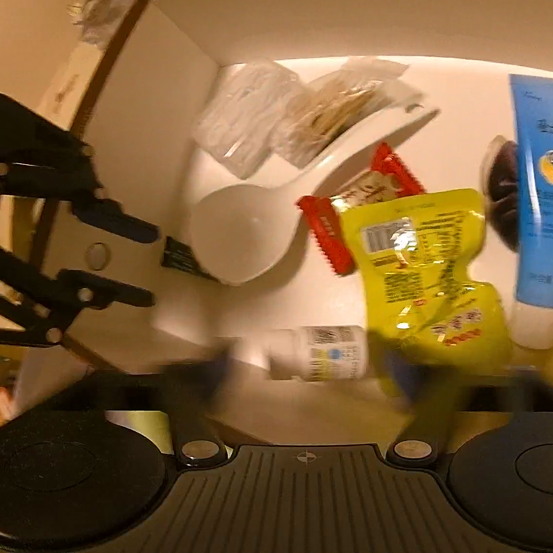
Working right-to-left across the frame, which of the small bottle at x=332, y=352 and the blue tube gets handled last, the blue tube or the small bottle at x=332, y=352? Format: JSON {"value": "the small bottle"}
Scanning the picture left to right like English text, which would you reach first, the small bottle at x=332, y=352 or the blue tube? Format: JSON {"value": "the small bottle"}
